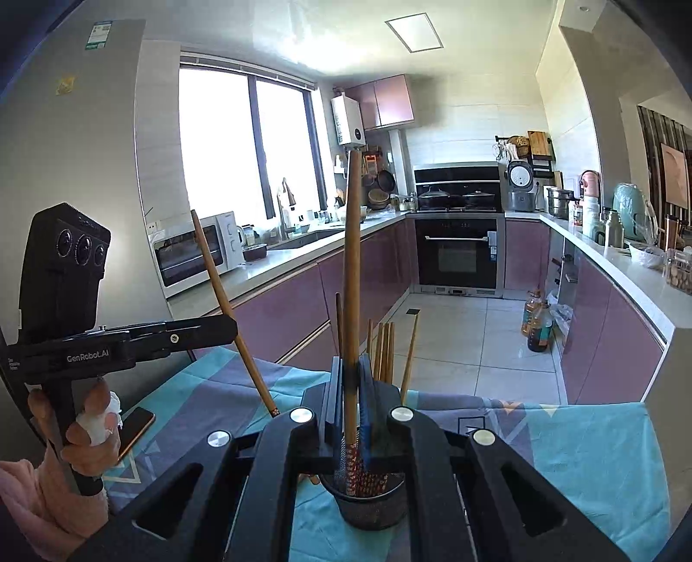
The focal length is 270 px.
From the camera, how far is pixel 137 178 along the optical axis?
0.437m

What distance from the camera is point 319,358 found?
1286 mm

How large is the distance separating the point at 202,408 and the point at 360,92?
2.945 metres

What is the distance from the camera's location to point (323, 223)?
83.16 inches

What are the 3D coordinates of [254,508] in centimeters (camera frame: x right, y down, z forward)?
(-1.9, 4.4, 4.0)

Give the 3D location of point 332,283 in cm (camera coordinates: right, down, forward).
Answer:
(-7.6, -7.5, 136.4)

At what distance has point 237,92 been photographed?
4.371 ft

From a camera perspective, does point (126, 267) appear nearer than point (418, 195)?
Yes

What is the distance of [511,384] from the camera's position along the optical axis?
3.930 feet

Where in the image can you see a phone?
[136,428]

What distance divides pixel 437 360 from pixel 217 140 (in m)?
1.965

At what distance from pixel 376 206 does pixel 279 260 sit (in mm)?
1810

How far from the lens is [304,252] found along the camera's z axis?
1171 millimetres

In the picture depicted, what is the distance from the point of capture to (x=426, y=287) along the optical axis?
245.2 centimetres

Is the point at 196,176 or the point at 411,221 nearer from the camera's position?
the point at 196,176

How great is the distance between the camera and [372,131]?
2397mm

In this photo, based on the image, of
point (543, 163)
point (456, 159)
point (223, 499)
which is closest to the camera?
point (223, 499)

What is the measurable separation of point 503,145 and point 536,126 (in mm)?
453

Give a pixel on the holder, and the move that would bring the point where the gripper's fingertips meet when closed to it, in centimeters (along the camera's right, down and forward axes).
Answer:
[368,506], offset (1.7, 14.2, 4.6)
